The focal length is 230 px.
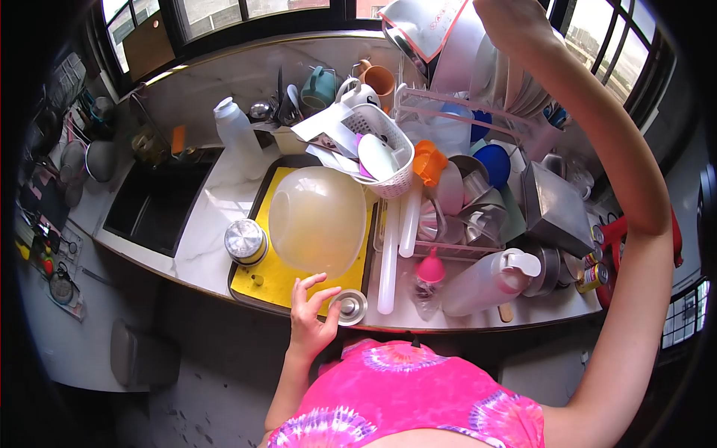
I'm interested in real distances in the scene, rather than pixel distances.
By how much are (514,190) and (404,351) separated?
45.1 cm

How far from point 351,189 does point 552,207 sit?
42.9 cm

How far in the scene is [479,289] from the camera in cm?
34.1

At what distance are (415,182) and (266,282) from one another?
1.350 feet

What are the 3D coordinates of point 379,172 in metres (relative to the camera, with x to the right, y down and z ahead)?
(0.023, -0.089, 0.386)

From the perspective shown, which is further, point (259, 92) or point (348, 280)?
point (259, 92)

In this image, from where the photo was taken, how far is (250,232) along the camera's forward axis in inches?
19.67

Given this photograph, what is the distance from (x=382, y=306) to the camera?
0.358 meters

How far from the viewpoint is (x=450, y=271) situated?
0.556m

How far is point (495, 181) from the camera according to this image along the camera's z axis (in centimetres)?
48.7

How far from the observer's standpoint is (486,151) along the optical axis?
52.8 cm

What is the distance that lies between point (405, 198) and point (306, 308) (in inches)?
11.58

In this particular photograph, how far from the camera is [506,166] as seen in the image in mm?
463

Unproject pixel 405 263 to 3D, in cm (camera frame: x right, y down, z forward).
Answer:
(8.7, 8.6, 50.0)

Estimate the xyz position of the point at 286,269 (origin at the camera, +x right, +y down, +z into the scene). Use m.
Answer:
(-0.187, 0.107, 0.514)

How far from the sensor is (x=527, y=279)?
0.869 feet

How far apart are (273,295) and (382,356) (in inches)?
11.66

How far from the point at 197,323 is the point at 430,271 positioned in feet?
4.009

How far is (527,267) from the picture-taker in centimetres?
25.8
